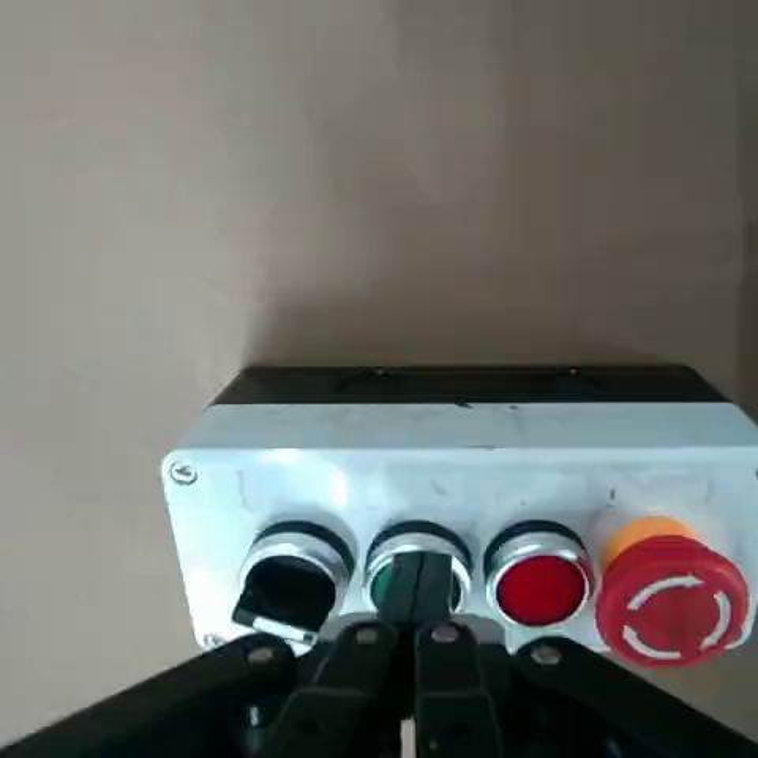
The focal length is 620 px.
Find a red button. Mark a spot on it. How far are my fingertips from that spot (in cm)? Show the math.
Where the fingertips would meet: at (425, 586), depth ≈ 15.6 cm
Red button: at (673, 600), depth ≈ 15.3 cm
Forward = object depth - fingertip depth = 15.3 - 15.6 = -0.3 cm
Right of the fingertips ≈ 6.2 cm
Down from the fingertips ≈ 0.3 cm
Straight-line distance = sqrt(forward^2 + right^2 + down^2) = sqrt((-0.3)^2 + 6.2^2 + 0.3^2) = 6.2 cm
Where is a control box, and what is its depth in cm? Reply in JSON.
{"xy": [600, 504], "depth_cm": 16.6}
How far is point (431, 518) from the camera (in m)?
0.167
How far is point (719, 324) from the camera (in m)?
0.218
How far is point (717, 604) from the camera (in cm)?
15.4
